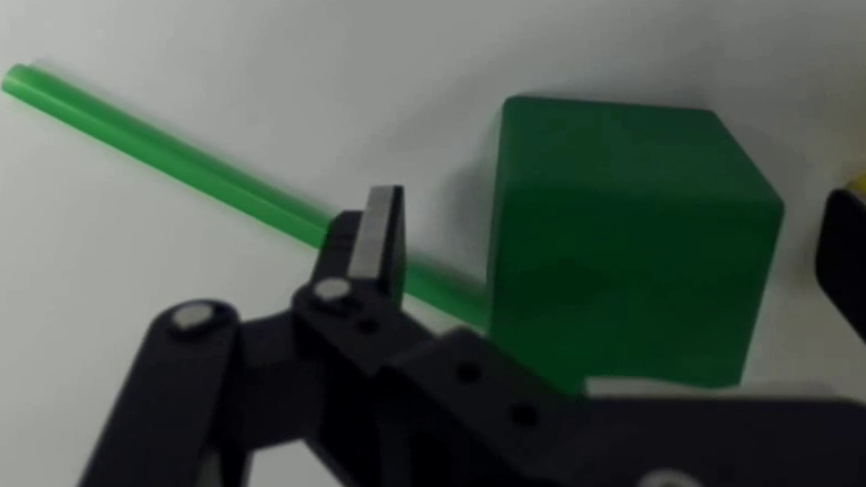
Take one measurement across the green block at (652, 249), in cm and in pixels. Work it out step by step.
Physical span ≈ 5.4 cm
Endpoints: (490, 236), (772, 259)
Apparent span = √((772 − 490)² + (259 − 236)²) = 283 px
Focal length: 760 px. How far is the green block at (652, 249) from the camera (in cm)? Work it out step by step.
Distance = focal length × physical span ÷ apparent span = 760 × 5.4 ÷ 283 = 14.5 cm
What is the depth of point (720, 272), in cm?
14.7
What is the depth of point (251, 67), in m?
0.179
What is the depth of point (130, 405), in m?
0.090
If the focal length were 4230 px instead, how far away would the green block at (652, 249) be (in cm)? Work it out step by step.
Distance = focal length × physical span ÷ apparent span = 4230 × 5.4 ÷ 283 = 80.7 cm
